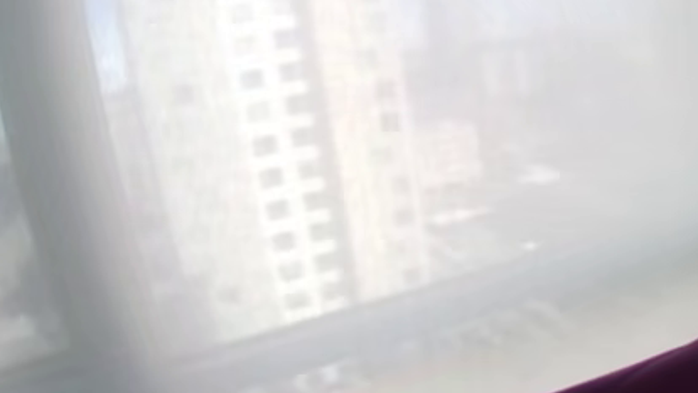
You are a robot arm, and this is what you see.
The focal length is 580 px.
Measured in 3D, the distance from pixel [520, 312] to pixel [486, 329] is 67 mm.
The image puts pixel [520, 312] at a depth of 913 mm.
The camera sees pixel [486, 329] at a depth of 899 mm.
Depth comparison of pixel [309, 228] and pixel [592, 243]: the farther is pixel [592, 243].
